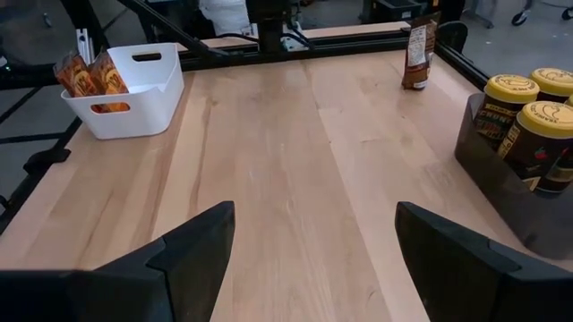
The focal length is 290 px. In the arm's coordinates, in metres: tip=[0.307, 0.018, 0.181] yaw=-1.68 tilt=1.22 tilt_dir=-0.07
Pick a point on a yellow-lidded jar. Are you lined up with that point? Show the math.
Yellow-lidded jar: pixel (512, 90)
Where the gripper would land if lowered vertically: below the picture
Error right in the picture ≈ 0.221 m
Error up in the picture ≈ 0.213 m
Picture right, in the arm's axes = (cos(yaw), sin(yaw)) = (cos(-1.68), sin(-1.68)) = (-0.109, -0.994)
Picture up, in the arm's axes = (-sin(yaw), cos(yaw)) = (0.994, -0.109)
Move = error right · picture right + error up · picture up = 0.221 · (-0.109, -0.994) + 0.213 · (0.994, -0.109) = (0.188, -0.243) m
Target = tip + move = (0.307, 0.018) + (0.188, -0.243) = (0.495, -0.225) m
Distance to move = √(0.188² + (-0.243)²) = 0.307 m
Lined up (within 0.02 m)? 0.307 ≥ 0.02, so no
